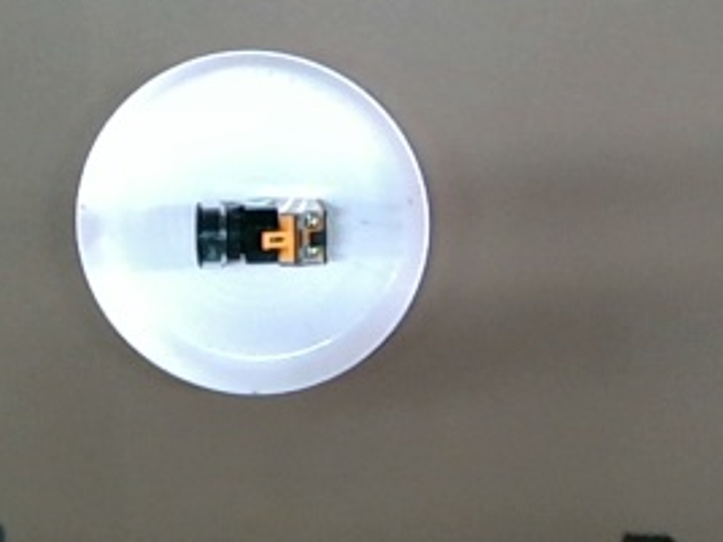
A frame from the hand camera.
Measured from the camera, the spot at pixel (330, 233) is 56.7 cm away.
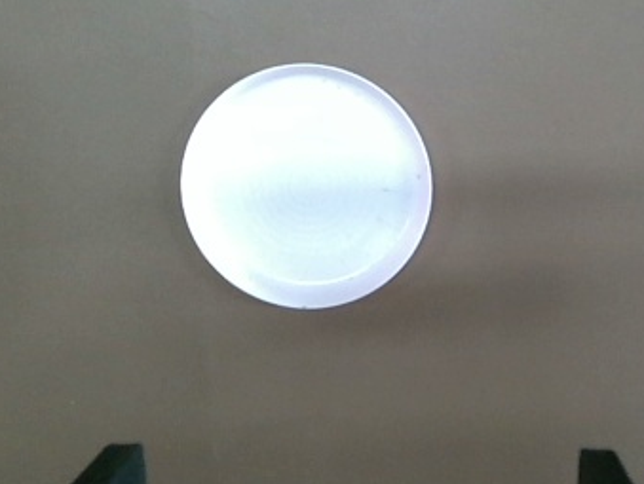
Measured from the camera, the spot at pixel (78, 95) is 56.4 cm away.
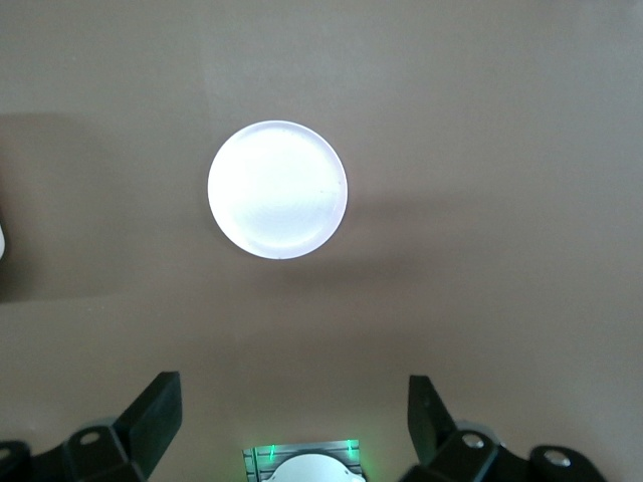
Measured from the camera, the spot at pixel (7, 260) is 55.4 cm away.
